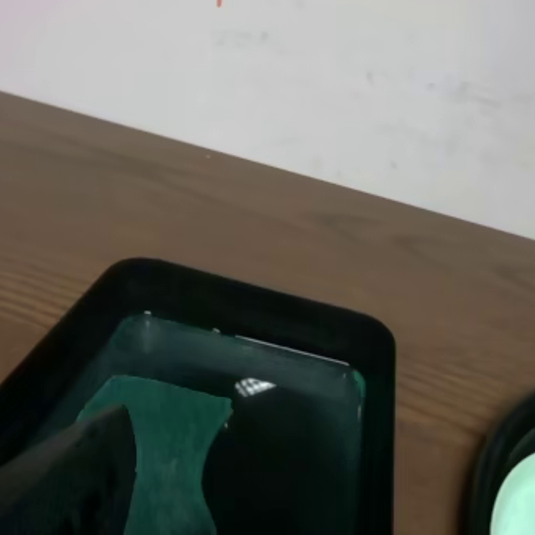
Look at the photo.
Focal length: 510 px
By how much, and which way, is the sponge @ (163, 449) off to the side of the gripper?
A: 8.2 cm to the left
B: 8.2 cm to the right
A
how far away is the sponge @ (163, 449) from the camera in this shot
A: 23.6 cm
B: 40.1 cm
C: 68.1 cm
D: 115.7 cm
A
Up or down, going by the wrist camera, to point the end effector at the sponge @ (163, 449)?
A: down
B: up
A
